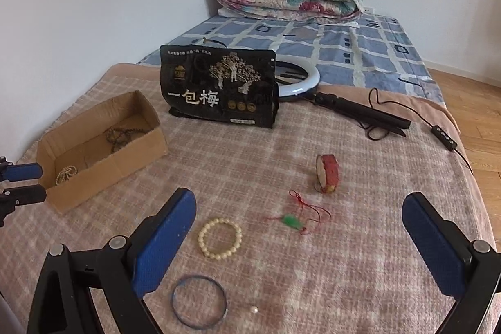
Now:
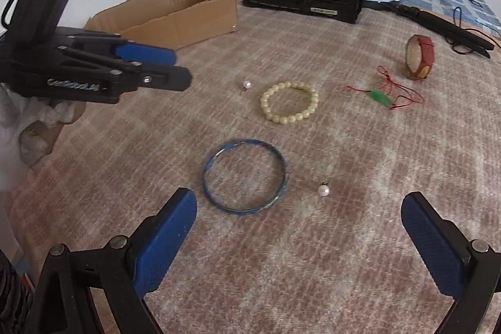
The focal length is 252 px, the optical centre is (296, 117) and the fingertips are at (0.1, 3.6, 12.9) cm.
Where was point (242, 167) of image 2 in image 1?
[196, 297]
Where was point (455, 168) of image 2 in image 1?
[357, 274]
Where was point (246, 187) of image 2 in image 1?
[202, 310]
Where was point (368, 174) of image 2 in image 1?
[283, 295]
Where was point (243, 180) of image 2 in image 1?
[199, 306]
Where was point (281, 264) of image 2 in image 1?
out of view
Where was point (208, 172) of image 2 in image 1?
[174, 302]
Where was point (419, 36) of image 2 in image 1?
[325, 157]
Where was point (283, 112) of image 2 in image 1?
[216, 248]
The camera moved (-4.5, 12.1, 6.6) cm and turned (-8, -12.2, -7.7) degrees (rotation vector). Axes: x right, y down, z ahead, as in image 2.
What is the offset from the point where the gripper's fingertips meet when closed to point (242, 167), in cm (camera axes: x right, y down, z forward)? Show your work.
In image 1: (196, 297)
Lens distortion: too large to triangulate
Depth by eye: about 20.5 cm
Right of the camera: about -4.5 cm
Down from the camera: about 4.3 cm
Offset = (right, down, depth) - fingertips = (-4.5, 4.3, 20.5) - (0.1, 3.6, 12.9) = (-4.6, 0.7, 7.6) cm
Would closing now pinch that exact spot? no
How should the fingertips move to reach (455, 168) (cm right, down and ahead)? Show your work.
In image 1: (357, 274)
Lens distortion: too large to triangulate
Depth by eye: about 20.1 cm
Right of the camera: about 15.1 cm
Down from the camera: about 4.9 cm
Offset = (right, down, depth) - fingertips = (15.1, 4.9, 20.1) - (0.1, 3.6, 12.9) = (15.0, 1.3, 7.2) cm
Would closing now pinch that exact spot? no
